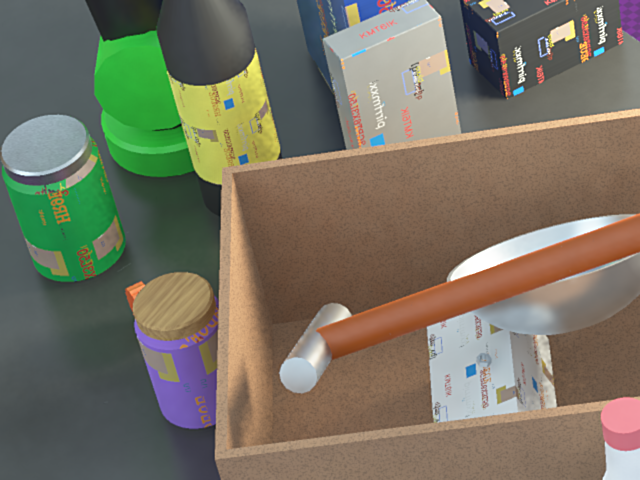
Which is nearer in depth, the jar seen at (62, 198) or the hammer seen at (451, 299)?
The hammer.
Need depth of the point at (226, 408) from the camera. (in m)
~1.60m.
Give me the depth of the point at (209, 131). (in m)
~1.94m.
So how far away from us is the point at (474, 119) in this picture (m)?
~2.04m.
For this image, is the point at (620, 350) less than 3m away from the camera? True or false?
True.
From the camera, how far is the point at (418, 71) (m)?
~1.87m.
